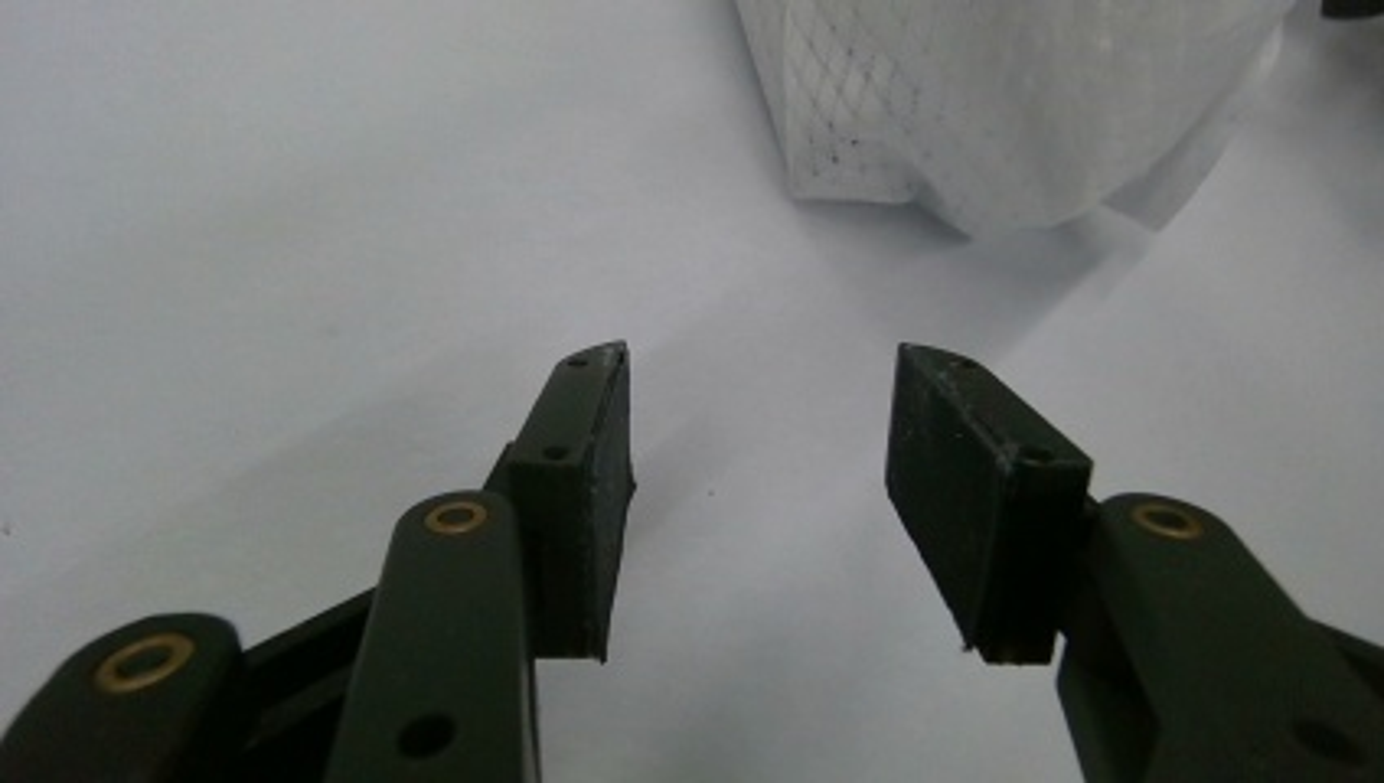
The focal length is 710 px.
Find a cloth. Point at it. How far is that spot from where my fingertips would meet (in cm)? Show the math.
Where the fingertips would meet: pixel (755, 404), depth: about 11.2 cm
Cloth: pixel (980, 99), depth: about 14.6 cm
Ahead = object depth - fingertip depth = 14.6 - 11.2 = 3.4 cm
Right of the fingertips: about 5.0 cm
Down from the fingertips: about -6.2 cm
Total distance = sqrt(ahead^2 + right^2 + down^2) = sqrt(3.4^2 + 5.0^2 + (-6.2)^2) = 8.7 cm
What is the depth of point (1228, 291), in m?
0.205
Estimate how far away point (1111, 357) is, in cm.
18.4
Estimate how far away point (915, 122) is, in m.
0.155
